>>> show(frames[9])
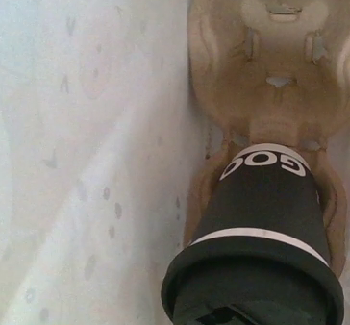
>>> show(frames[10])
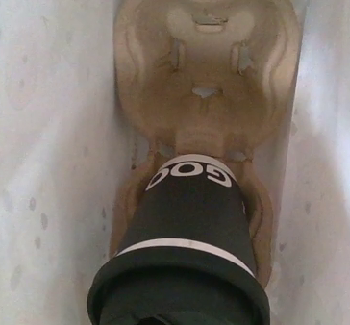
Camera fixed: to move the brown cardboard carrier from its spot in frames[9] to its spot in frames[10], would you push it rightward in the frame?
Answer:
no
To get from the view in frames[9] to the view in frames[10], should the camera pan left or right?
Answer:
right
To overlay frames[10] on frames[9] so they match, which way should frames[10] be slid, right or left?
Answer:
right
